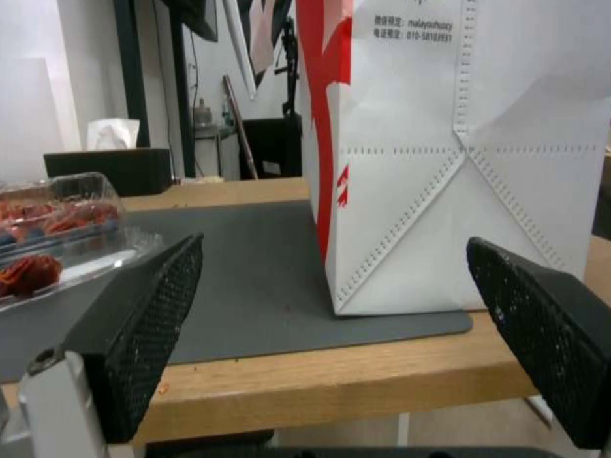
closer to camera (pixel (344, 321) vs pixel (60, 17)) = Pixel (344, 321)
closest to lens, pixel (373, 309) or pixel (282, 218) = Pixel (373, 309)
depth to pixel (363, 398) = 197 mm
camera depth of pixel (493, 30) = 212 mm
